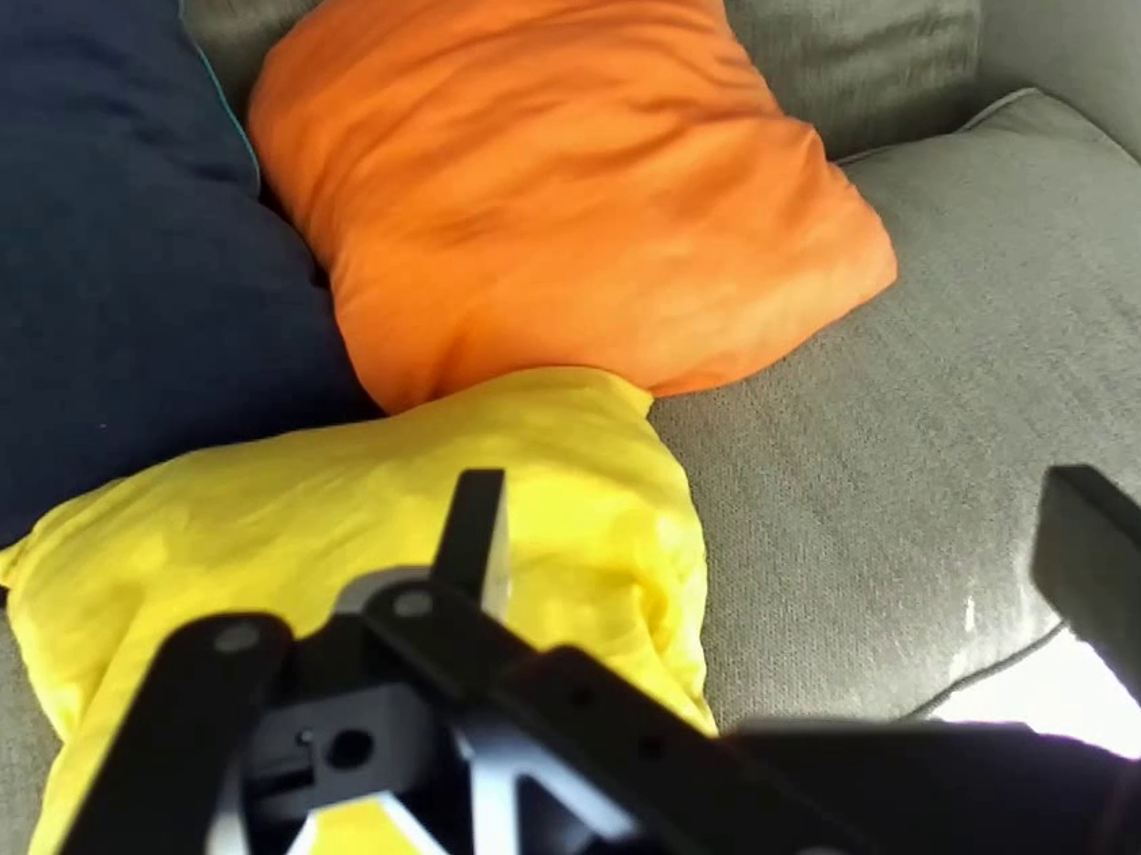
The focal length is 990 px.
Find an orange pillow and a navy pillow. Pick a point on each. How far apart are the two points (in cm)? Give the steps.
Orange pillow: pixel (568, 204), depth: about 65.0 cm
Navy pillow: pixel (27, 303), depth: about 58.5 cm
Gap across the image: about 32.5 cm
Depth gap = 65.0 - 58.5 = 6.5 cm
Straight-line distance = sqrt(gap across the image^2 + depth gap^2) = sqrt(32.5^2 + 6.5^2) = 33.1 cm
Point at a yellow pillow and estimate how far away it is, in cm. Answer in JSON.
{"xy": [244, 528], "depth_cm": 52.3}
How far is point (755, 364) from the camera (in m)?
0.72
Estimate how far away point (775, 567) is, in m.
0.67
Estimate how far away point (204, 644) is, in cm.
10.4
